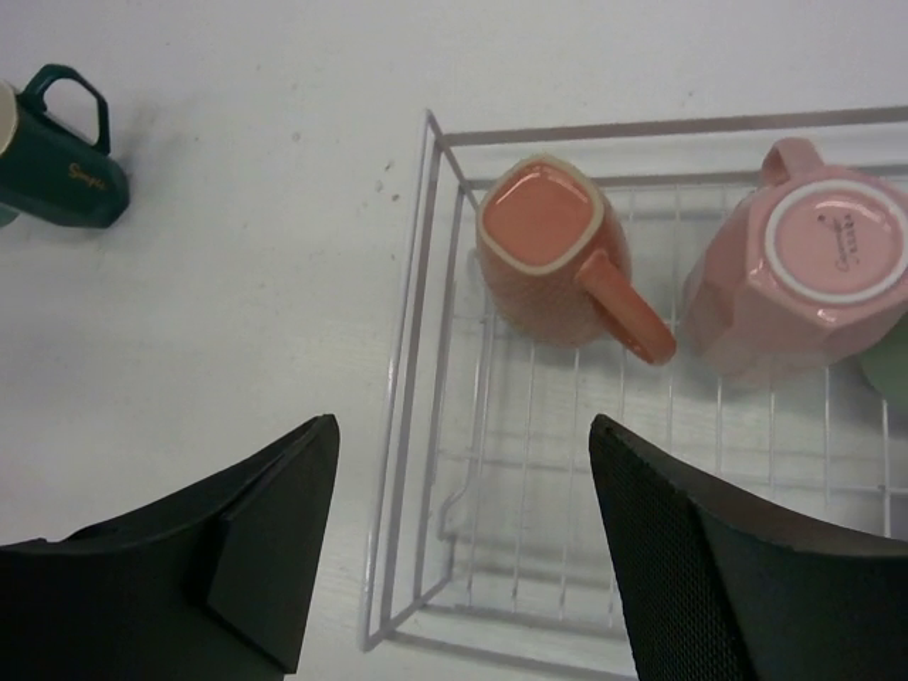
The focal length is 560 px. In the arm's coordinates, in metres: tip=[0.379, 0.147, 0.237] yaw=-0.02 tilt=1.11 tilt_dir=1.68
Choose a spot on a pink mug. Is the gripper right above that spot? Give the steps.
Pink mug: pixel (799, 284)
Spot straight below the gripper: (551, 448)
Error right in the picture ≈ 0.107 m
Error up in the picture ≈ 0.051 m
Picture right, in the arm's axes = (cos(yaw), sin(yaw)) = (cos(-0.02), sin(-0.02)) = (1.000, -0.020)
Picture up, in the arm's axes = (-sin(yaw), cos(yaw)) = (0.020, 1.000)
Move = error right × picture right + error up × picture up = 0.107 × (1.000, -0.020) + 0.051 × (0.020, 1.000) = (0.108, 0.049) m
Goal = tip + move = (0.379, 0.147) + (0.108, 0.049) = (0.487, 0.196) m
Distance to move = √(0.108² + 0.049²) = 0.119 m
Lined up (within 0.02 m)? 0.119 ≥ 0.02, so no
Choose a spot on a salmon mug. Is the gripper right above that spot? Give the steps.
Salmon mug: pixel (549, 234)
Spot straight below the gripper: (551, 448)
Error right in the picture ≈ 0.017 m
Error up in the picture ≈ 0.082 m
Picture right, in the arm's axes = (cos(yaw), sin(yaw)) = (cos(-0.02), sin(-0.02)) = (1.000, -0.020)
Picture up, in the arm's axes = (-sin(yaw), cos(yaw)) = (0.020, 1.000)
Move = error right × picture right + error up × picture up = 0.017 × (1.000, -0.020) + 0.082 × (0.020, 1.000) = (0.019, 0.082) m
Goal = tip + move = (0.379, 0.147) + (0.019, 0.082) = (0.398, 0.229) m
Distance to move = √(0.019² + 0.082²) = 0.084 m
Lined up (within 0.02 m)? 0.084 ≥ 0.02, so no
